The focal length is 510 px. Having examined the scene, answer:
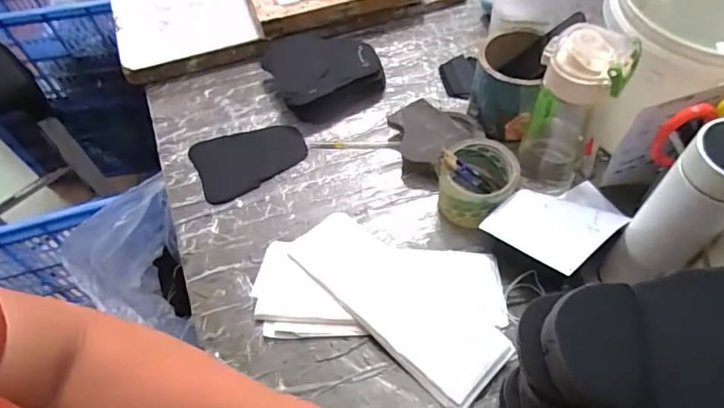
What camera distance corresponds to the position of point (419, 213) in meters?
0.634

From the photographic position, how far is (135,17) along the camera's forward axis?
0.830 metres

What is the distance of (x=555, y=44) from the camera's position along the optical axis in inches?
19.70

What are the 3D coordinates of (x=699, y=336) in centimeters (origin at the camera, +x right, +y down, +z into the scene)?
(21.7, 8.5, 31.5)

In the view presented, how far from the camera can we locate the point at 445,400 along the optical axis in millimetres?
495

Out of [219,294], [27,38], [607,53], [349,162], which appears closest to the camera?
[607,53]

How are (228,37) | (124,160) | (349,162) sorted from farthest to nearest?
(124,160), (228,37), (349,162)

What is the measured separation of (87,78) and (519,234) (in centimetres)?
122.2

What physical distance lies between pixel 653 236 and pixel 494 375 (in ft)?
0.674

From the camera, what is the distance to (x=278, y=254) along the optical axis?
60.4 cm

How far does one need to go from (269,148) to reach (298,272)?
0.658 ft

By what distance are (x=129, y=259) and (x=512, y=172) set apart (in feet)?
2.330

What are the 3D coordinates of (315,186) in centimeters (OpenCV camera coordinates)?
(-6.0, -2.2, 66.9)

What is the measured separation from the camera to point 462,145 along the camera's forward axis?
614 millimetres

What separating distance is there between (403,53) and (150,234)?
0.551 metres

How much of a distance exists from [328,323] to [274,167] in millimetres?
236

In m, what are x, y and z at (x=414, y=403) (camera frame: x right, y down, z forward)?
(0.054, 0.202, 0.506)

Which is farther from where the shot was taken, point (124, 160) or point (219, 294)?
point (124, 160)

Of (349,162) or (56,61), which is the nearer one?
(349,162)

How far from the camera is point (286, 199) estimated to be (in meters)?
0.660

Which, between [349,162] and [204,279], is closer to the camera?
[204,279]

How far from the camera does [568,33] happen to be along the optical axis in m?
0.490

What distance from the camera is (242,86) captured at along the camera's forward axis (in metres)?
0.777
